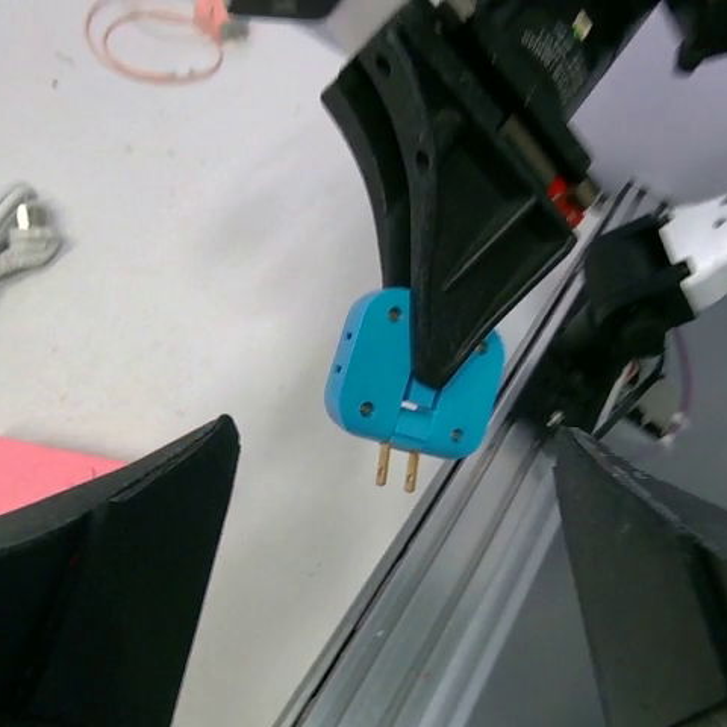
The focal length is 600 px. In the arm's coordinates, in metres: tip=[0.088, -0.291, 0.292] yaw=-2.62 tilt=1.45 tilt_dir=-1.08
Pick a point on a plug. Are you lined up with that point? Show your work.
Plug: pixel (368, 368)
Going straight down, the gripper lands at: (293, 622)
Offset right in the image ≈ -0.001 m
Offset up in the image ≈ 0.049 m
Image right, in the arm's axes = (cos(yaw), sin(yaw)) = (cos(-2.62), sin(-2.62)) = (-0.867, -0.498)
Image up, in the arm's axes = (-sin(yaw), cos(yaw)) = (0.498, -0.867)
Move = offset right × image right + offset up × image up = -0.001 × (-0.867, -0.498) + 0.049 × (0.498, -0.867) = (0.025, -0.042) m
New position = tip + move = (0.088, -0.291) + (0.025, -0.042) = (0.113, -0.333) m
Distance to move = √(0.025² + (-0.042)²) = 0.049 m
Lined up (within 0.02 m)? 0.049 ≥ 0.02, so no
